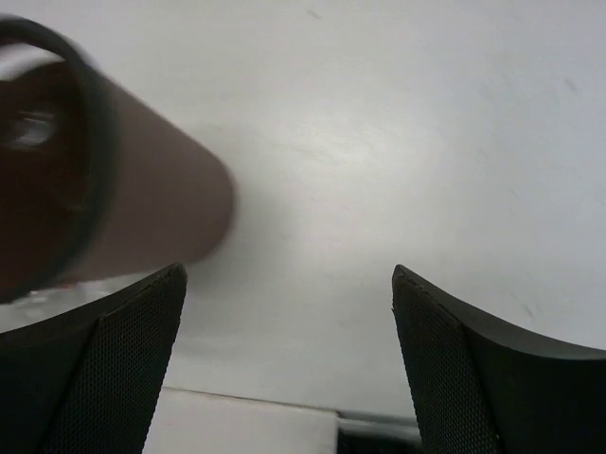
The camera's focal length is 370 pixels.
**Which is farther out, pixel (x=205, y=102) or pixel (x=28, y=78)?
(A) pixel (x=28, y=78) (B) pixel (x=205, y=102)**
B

**Which is farther out, pixel (x=320, y=45) or pixel (x=22, y=59)?
(A) pixel (x=320, y=45) (B) pixel (x=22, y=59)**
A

**Which is farther out, pixel (x=447, y=323) or pixel (x=242, y=189)?
(A) pixel (x=447, y=323) (B) pixel (x=242, y=189)**
B

**distance from camera to pixel (x=502, y=182)?
(A) 40 cm (B) 62 cm**
A

**Pixel (x=502, y=182) to pixel (x=447, y=323), how far?
(A) 37 cm (B) 67 cm (C) 11 cm (D) 20 cm**
A

